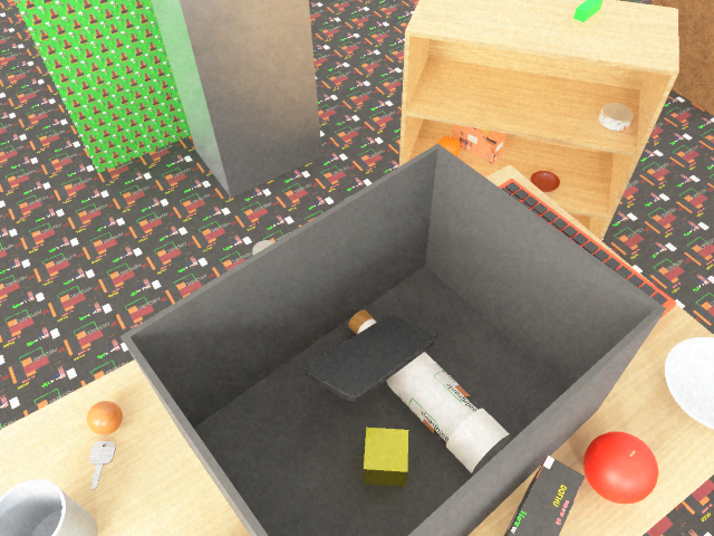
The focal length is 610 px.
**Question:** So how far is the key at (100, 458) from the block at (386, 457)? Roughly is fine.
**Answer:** ~333 millimetres

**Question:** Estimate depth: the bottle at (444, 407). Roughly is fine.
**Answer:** ~679 millimetres

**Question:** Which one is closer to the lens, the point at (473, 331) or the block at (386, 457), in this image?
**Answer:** The block at (386, 457)

